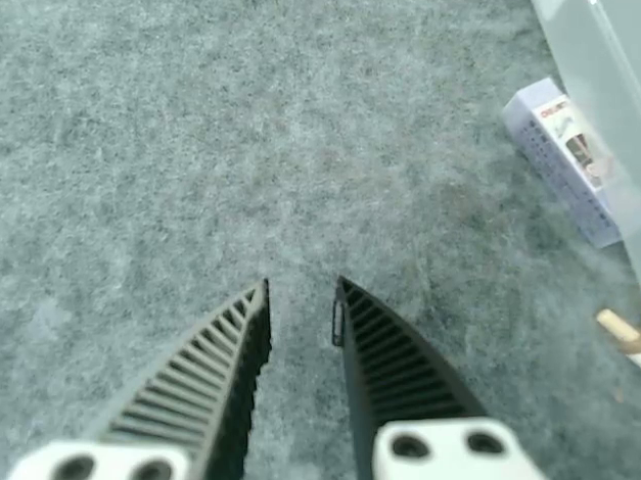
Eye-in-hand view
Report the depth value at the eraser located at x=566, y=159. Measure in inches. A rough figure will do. Roughly 6 inches
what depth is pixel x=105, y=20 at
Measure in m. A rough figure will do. Roughly 0.20 meters
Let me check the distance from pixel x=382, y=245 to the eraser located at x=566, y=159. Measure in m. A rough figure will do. Roughly 0.07 meters
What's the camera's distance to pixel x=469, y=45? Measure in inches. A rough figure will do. Roughly 7 inches
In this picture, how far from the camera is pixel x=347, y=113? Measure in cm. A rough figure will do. Roughly 18 centimeters
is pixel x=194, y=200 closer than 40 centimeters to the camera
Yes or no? Yes
